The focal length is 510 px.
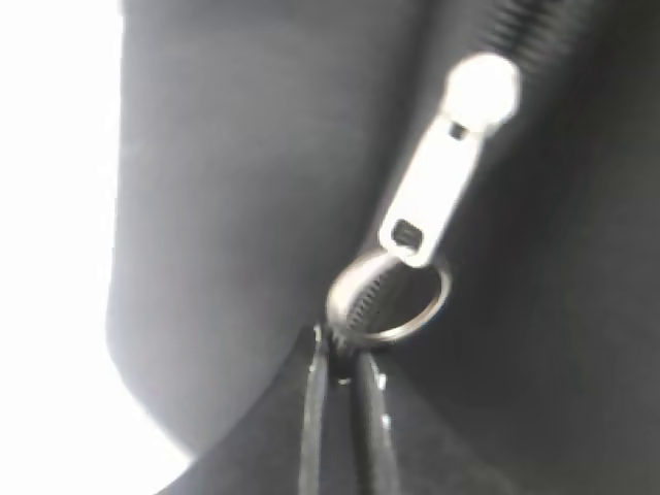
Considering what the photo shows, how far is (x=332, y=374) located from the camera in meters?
0.111

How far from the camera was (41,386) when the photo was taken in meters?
0.158

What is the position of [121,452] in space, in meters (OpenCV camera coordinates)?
(-0.060, 0.063, 0.146)

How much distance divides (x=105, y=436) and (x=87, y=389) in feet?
0.060

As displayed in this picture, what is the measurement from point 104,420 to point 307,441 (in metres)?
0.106

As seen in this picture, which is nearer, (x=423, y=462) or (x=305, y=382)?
(x=423, y=462)

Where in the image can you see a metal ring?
(391,300)

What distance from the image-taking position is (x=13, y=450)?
142 mm

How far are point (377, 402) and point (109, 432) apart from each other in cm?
10.2

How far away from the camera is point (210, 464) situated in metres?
0.068

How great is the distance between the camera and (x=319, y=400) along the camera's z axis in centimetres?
8.8

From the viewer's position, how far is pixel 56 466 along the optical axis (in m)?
0.141

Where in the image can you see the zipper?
(427, 191)

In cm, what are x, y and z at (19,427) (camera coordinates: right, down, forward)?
(-9.0, 5.7, 14.7)

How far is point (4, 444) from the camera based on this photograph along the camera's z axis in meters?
0.143

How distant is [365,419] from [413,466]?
0.019 metres

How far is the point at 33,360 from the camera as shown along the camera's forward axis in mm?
164
